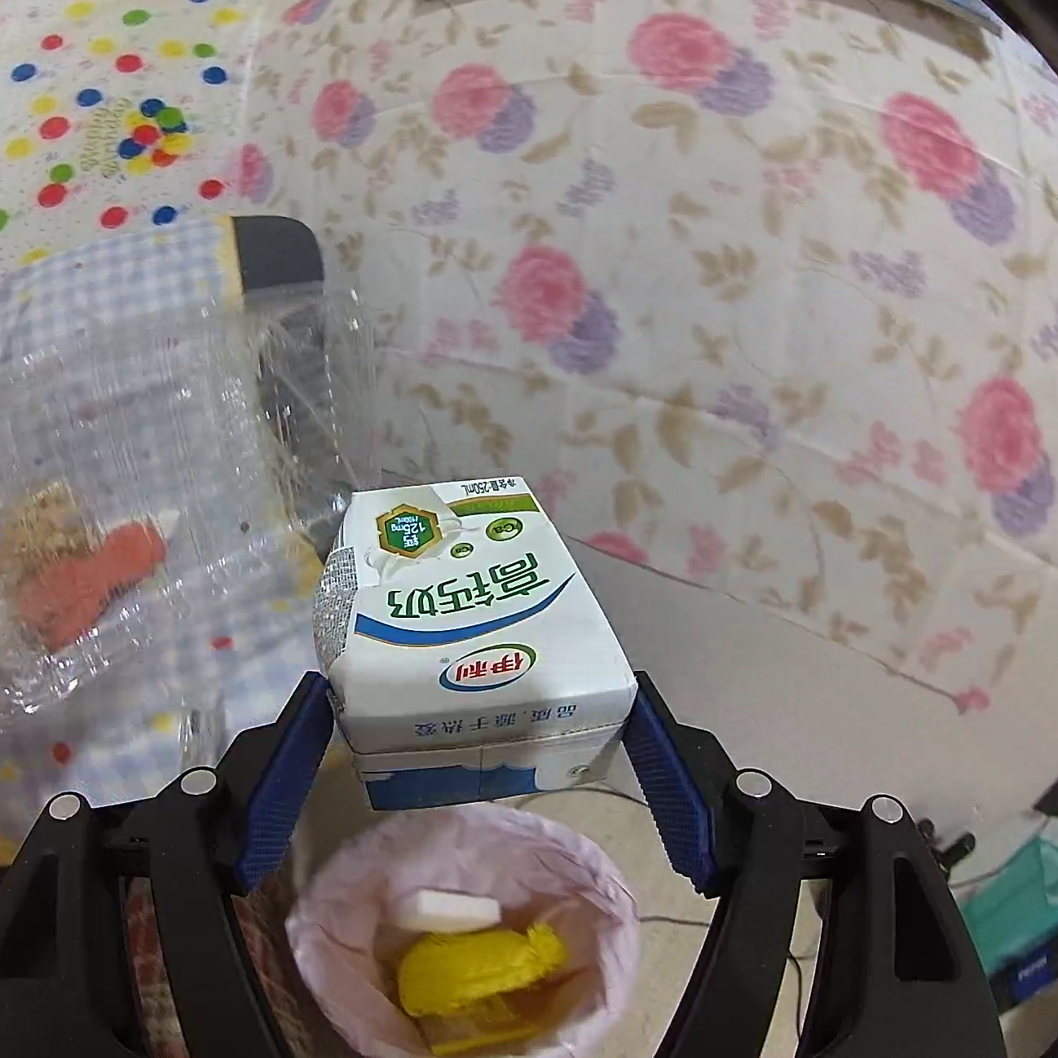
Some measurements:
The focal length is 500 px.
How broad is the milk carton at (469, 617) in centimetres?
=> 7.1cm.
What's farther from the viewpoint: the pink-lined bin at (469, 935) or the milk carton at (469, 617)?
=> The pink-lined bin.
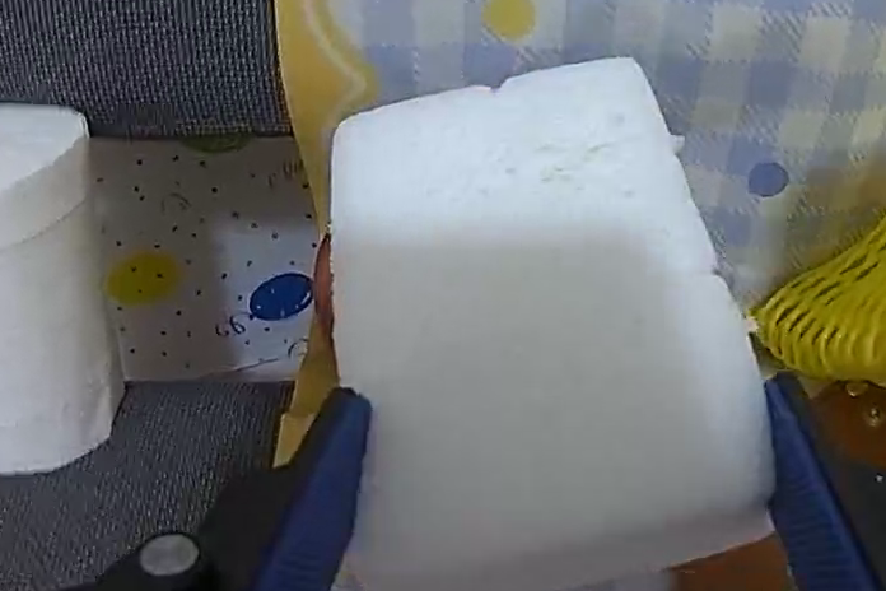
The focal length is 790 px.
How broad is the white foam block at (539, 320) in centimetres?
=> 6.5cm.
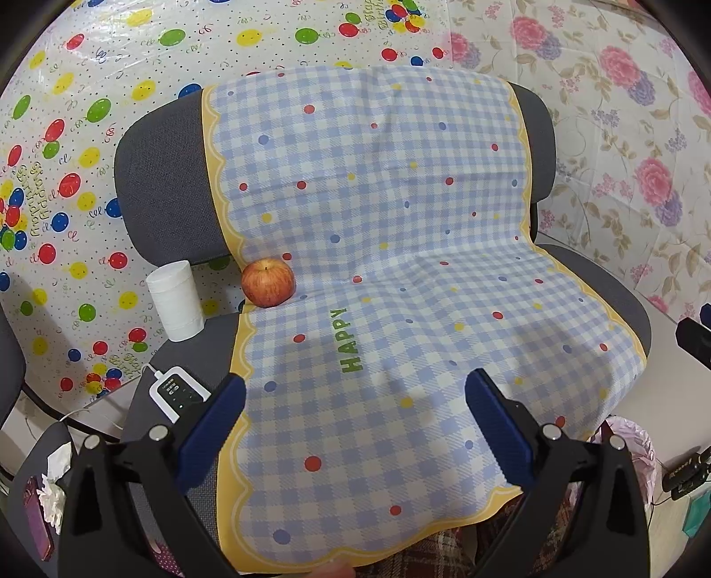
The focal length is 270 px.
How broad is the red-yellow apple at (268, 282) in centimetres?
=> 8.0cm.
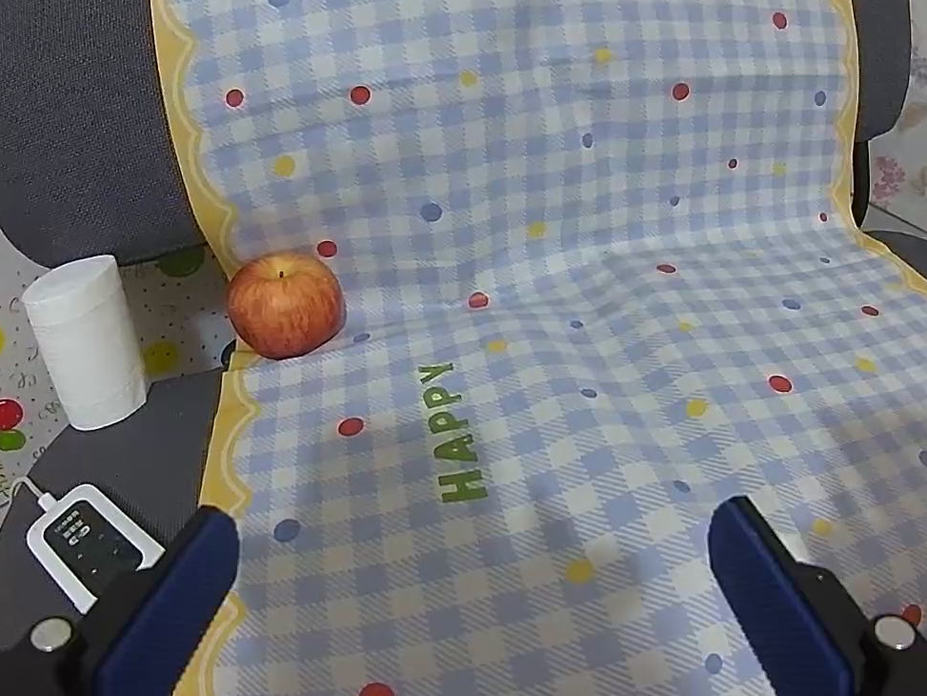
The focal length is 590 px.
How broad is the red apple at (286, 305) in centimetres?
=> 8.0cm.
